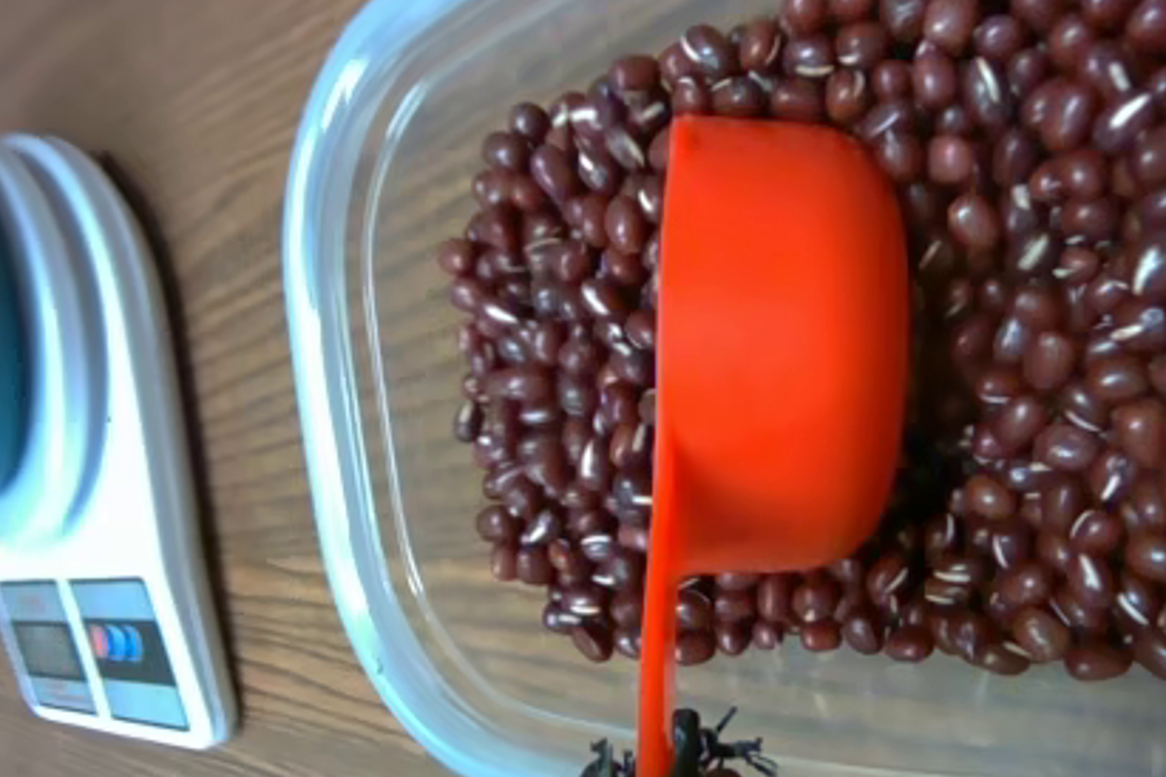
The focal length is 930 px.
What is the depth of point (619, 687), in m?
0.212
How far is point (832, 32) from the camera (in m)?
0.122
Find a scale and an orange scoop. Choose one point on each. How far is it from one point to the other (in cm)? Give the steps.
Scale: pixel (89, 526), depth: about 31.6 cm
Orange scoop: pixel (784, 236), depth: about 10.9 cm
Difference across the image: about 22.3 cm
Depth difference = 31.6 - 10.9 = 20.7 cm
Total distance = sqrt(difference across the image^2 + depth difference^2) = sqrt(22.3^2 + 20.7^2) = 30.4 cm
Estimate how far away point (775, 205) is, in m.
0.110
